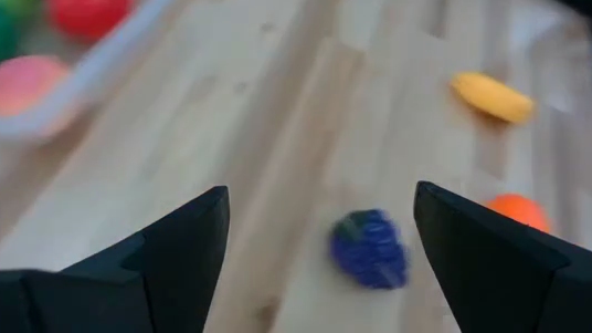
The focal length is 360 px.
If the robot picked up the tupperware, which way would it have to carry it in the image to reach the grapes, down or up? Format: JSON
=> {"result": "down"}
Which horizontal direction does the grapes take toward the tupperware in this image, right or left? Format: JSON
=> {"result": "left"}
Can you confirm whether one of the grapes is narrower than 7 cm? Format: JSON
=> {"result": true}
